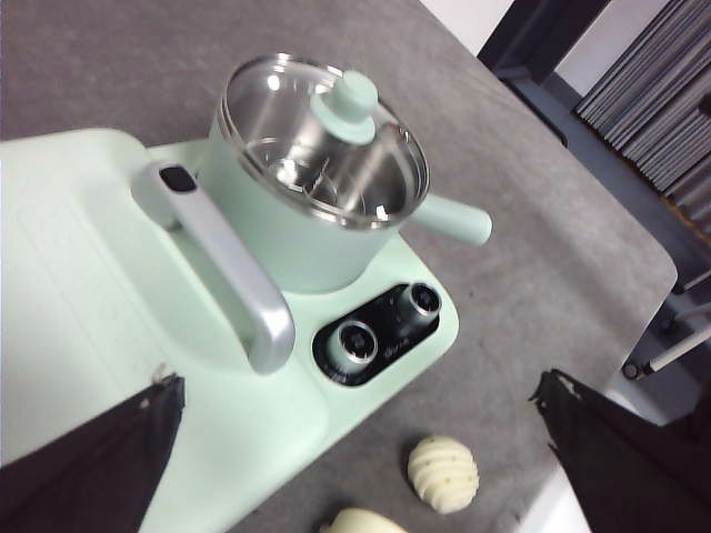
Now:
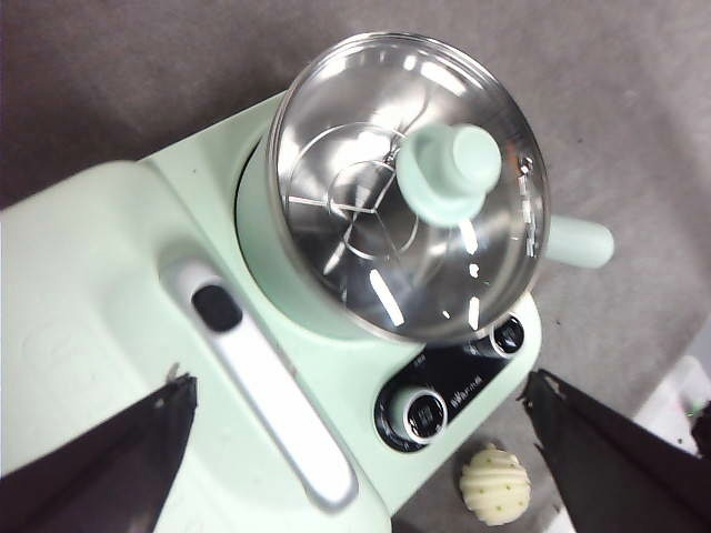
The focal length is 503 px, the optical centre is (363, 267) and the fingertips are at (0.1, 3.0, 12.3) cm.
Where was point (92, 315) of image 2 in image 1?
[75, 204]
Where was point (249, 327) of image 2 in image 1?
[202, 194]
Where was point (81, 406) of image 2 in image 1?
[57, 257]
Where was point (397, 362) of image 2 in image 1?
[331, 314]
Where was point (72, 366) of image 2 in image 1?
[54, 231]
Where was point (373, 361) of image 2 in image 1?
[312, 310]
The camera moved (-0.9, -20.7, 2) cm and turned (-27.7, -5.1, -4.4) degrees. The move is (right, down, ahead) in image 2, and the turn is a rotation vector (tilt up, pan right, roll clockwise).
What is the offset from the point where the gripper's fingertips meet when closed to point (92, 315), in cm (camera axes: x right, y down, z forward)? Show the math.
In image 1: (75, 204)
Lens distortion: small
With the camera's turn undone = (75, 204) rotated by (27.7, 5.1, 4.4) degrees = (95, -98)
Shift in y = -98 - 315 = -413 px
Pixels from centre = -98 - 267 = -365 px
Depth = (focal length * move down - pixels from centre * move ahead) / shift = (503 * (-20.7) - (-365) * 2) / (-413) = (-10412.1 - (-730)) / (-413) = -9682.1 / (-413) = 23.4 cm
Right of the camera = (x - centre x) * depth / focal length = (92 - 363) * 23.4 / 503 = -12.6 cm
Down from the camera = (y - centre y) * depth / focal length = (315 - 267) * 23.4 / 503 = 2.2 cm
Offset = (right, down, depth) - fingertips = (-12.6, 2.2, 23.4) - (0.1, 3.0, 12.3) = (-12.7, -0.8, 11.1) cm
Between the fingers? no
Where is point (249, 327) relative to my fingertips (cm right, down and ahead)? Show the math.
In image 1: (202, 194)
Lens distortion: small
With the camera's turn undone = (202, 194) rotated by (27.7, 5.1, 4.4) degrees = (239, -106)
Shift in y = -106 - 327 = -433 px
Pixels from centre = -106 - 267 = -373 px
Depth = (focal length * move down - pixels from centre * move ahead) / shift = (503 * (-20.7) - (-373) * 2) / (-433) = (-10412.1 - (-746)) / (-433) = -9666.1 / (-433) = 22.3 cm
Right of the camera = (x - centre x) * depth / focal length = (249 - 363) * 22.3 / 503 = -5.1 cm
Down from the camera = (y - centre y) * depth / focal length = (327 - 267) * 22.3 / 503 = 2.7 cm
Offset = (right, down, depth) - fingertips = (-5.1, 2.7, 22.3) - (0.1, 3.0, 12.3) = (-5.2, -0.3, 10.0) cm
Between the fingers? no
